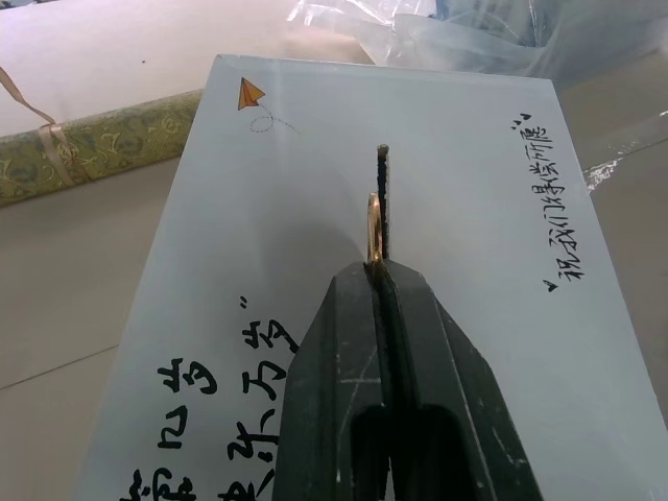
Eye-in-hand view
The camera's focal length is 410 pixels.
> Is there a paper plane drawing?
Yes, an orange one.
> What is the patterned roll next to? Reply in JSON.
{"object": "patterned roll", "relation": "next to", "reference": "white board with handwriting"}
> Checking: how far is the green patterned roll at pixel (x=95, y=157) from my camera right now?
Maybe 290 millimeters.
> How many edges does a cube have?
Twelve edges
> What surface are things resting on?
They are resting on a plain, light beige surface.
